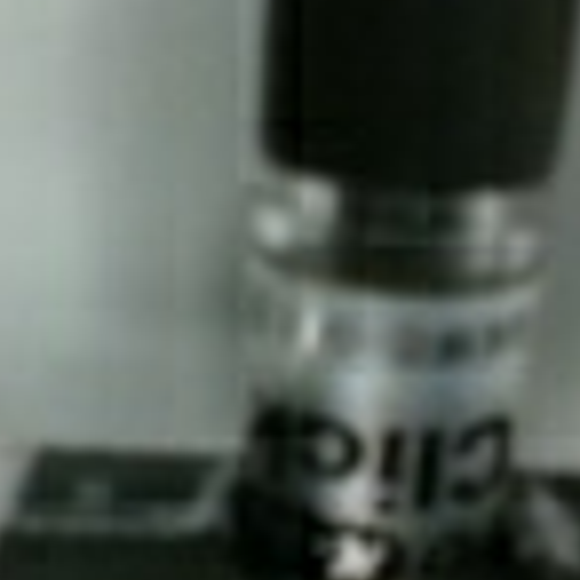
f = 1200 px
1. Between the surface at (170, 146) and the surface at (194, 91), how far is it?
0.3 cm
2. How far away from the viewer does the surface at (11, 91) sit?
1: 4.4 cm 2: 6.8 cm 3: 10.6 cm 4: 16.4 cm
2
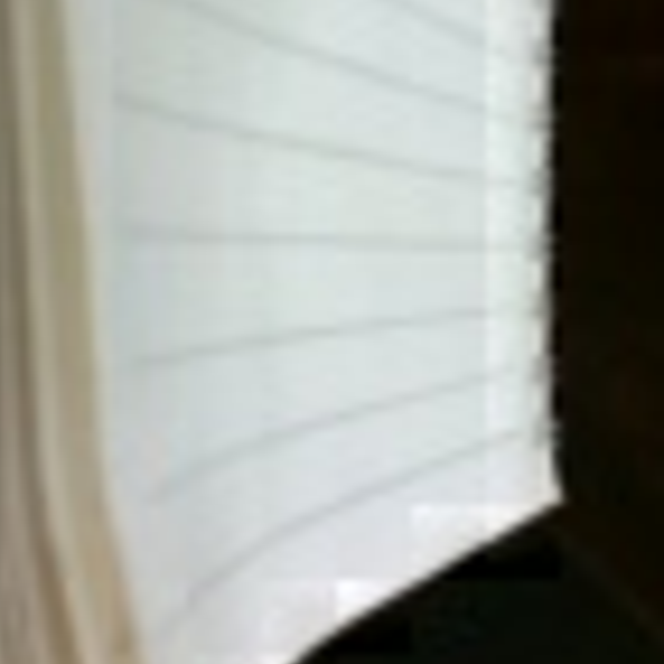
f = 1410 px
3. Between the surface at (4, 360) and the surface at (612, 51), how far is it?
1: 269.6 cm 2: 32.3 cm 3: 132.9 cm 4: 65.5 cm
2
4. How far away from the viewer does the surface at (612, 51) sit?
1: 166.6 cm 2: 79.2 cm 3: 37.7 cm
3
